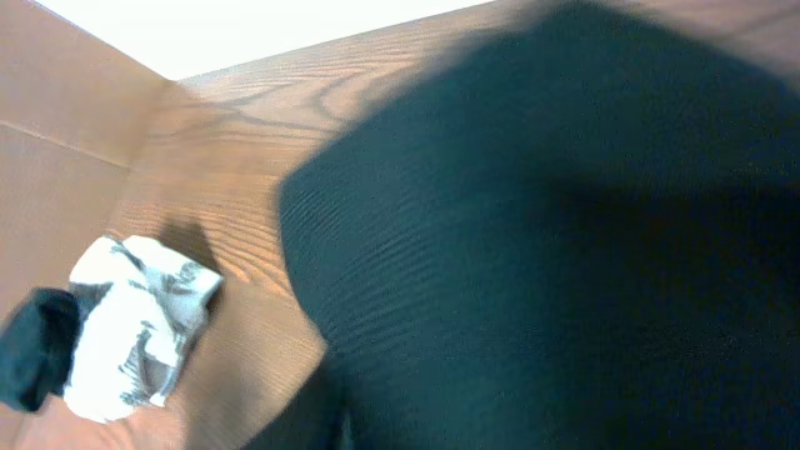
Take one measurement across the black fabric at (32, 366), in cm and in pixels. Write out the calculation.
Physical size: about 12.6 cm
Endpoints: (22, 410), (50, 289)
Size in pixels = sqrt((50 - 22)^2 + (410 - 289)^2) = 124 px
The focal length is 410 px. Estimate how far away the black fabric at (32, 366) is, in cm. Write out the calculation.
Distance from the camera = focal length * physical size / size in pixels = 410 * 12.6 / 124 = 41.7 cm
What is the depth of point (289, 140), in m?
0.547
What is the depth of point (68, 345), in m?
0.451
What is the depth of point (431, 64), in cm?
44.2
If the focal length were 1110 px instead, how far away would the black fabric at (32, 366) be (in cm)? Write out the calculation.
Distance from the camera = focal length * physical size / size in pixels = 1110 * 12.6 / 124 = 112.8 cm
